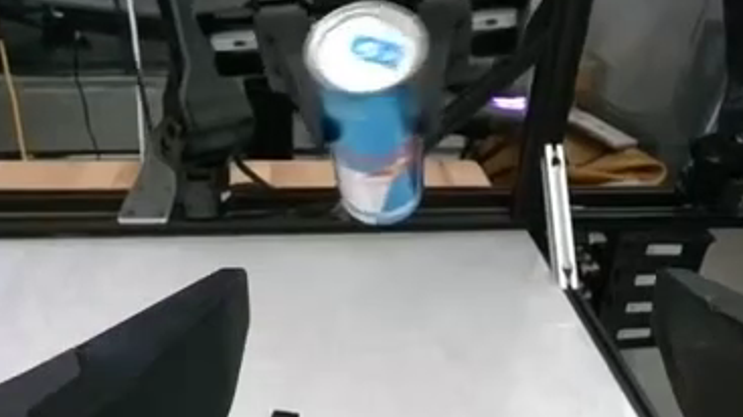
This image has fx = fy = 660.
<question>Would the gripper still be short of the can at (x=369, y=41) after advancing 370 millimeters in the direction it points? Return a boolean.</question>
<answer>false</answer>
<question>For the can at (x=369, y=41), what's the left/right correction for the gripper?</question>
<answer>1.9 centimeters left</answer>
